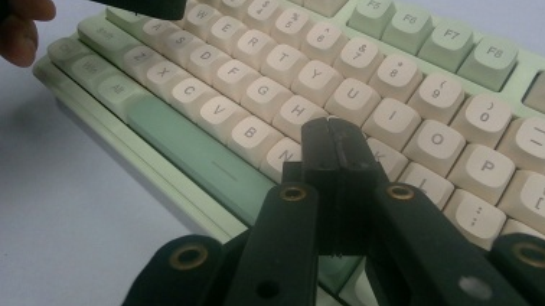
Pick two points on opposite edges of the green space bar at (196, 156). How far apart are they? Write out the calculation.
Actual span ≈ 1.7 cm
Edge pixels: (185, 172), (211, 137)
Apparent span = sqrt((211 - 185)^2 + (172 - 137)^2) = 44 px
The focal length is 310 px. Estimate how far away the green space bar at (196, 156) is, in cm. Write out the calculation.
Distance from the camera = focal length * actual span / apparent span = 310 * 1.7 / 44 = 12.0 cm
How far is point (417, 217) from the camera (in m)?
0.062
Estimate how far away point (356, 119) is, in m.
0.127
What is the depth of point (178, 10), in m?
0.133
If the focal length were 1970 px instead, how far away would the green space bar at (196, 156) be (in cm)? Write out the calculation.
Distance from the camera = focal length * actual span / apparent span = 1970 * 1.7 / 44 = 76.1 cm
